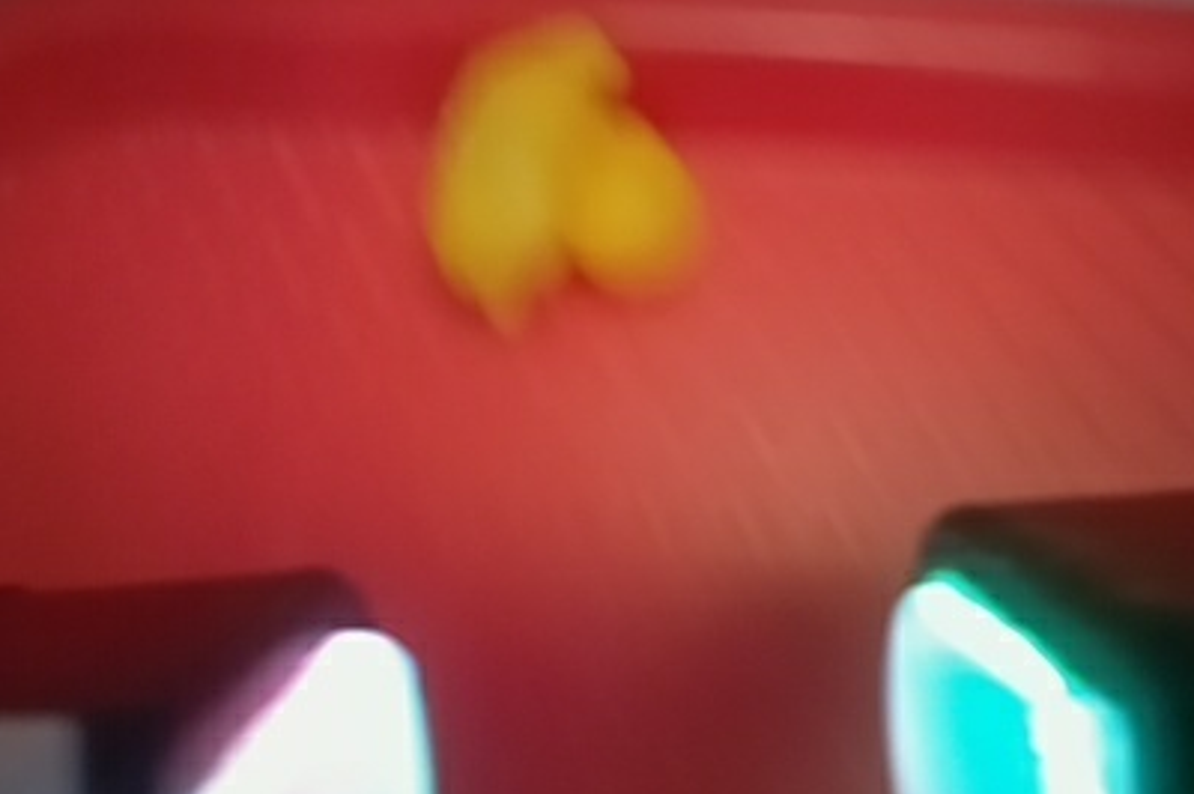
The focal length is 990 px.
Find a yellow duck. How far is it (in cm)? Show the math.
Pixel: (556, 180)
Endpoints: (513, 34), (578, 270)
Apparent size = sqrt((578 - 513)**2 + (270 - 34)**2) = 245 px
True size ~ 3.2 cm
Distance from the camera = focal length * true size / apparent size = 990 * 3.2 / 245 = 12.9 cm
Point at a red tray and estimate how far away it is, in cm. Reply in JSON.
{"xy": [105, 320], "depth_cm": 13.0}
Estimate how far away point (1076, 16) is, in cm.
12.9
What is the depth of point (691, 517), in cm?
12.3
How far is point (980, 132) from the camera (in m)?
0.132
